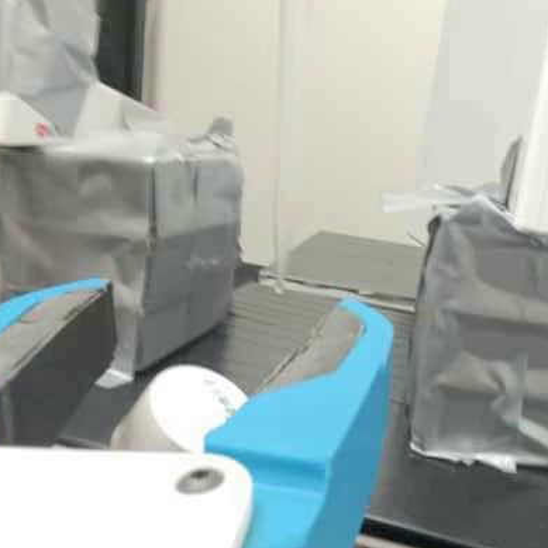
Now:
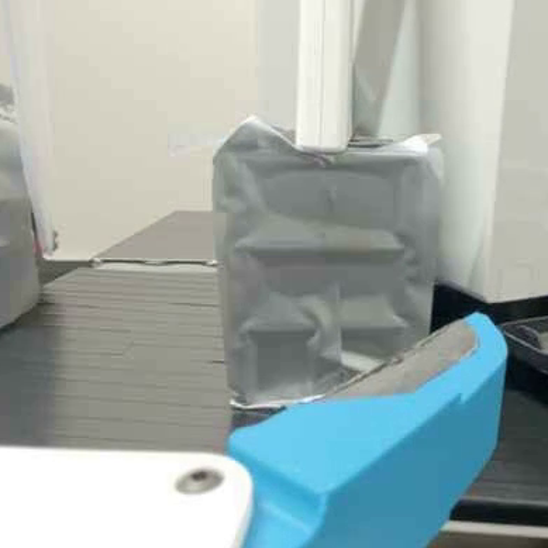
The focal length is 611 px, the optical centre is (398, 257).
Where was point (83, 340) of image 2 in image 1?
[270, 357]
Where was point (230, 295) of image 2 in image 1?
[429, 350]
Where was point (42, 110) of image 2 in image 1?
[292, 164]
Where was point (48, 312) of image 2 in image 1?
[231, 322]
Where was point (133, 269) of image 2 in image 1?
[296, 289]
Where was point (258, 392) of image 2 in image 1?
[436, 441]
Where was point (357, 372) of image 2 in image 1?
[531, 440]
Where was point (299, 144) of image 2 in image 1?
[517, 224]
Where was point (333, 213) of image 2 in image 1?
[535, 289]
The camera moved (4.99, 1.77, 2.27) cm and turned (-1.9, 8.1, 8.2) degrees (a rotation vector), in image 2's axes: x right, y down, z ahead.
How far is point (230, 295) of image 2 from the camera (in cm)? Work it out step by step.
Match in image 1: (429, 350)
Lens distortion: small
Corrected for the turn = (429, 350) rotated by (1.9, -8.1, -8.2) degrees = (354, 330)
Disparity in x = 354 − 230 = 124 px
Pixels from centre = 354 − 398 = -44 px
Depth = (focal length × move right − pixels from centre × move ahead) ÷ disparity = (611 × 4.99 − (-44) × 2.27) ÷ 124 = (3048.89 − (-99.88)) ÷ 124 = 3148.77 ÷ 124 = 25.4 cm
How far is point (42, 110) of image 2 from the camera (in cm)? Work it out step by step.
Match in image 1: (292, 164)
Lens distortion: too large to triangulate
Depth by eye ≈ 25.8 cm
